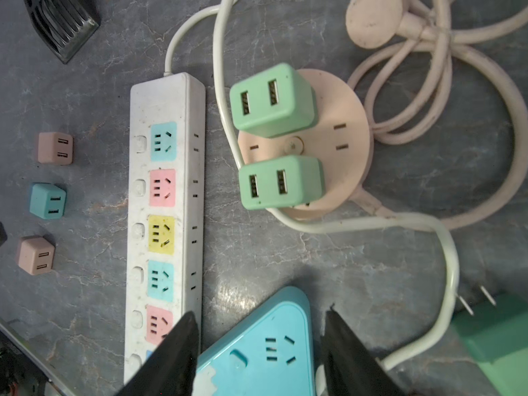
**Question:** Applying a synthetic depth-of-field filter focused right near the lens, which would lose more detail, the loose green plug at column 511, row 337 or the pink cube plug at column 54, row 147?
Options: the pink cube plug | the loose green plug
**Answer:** the pink cube plug

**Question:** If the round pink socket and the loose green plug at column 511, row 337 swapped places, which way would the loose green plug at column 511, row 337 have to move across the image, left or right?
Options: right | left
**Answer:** left

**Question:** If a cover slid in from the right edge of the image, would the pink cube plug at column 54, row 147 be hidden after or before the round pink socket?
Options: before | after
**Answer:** after

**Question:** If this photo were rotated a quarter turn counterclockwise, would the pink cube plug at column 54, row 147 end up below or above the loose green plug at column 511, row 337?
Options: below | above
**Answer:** below

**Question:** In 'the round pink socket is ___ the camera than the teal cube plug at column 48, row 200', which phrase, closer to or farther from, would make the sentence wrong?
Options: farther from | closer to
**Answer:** farther from

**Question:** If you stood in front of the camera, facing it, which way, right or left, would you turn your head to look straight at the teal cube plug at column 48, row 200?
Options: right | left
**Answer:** right

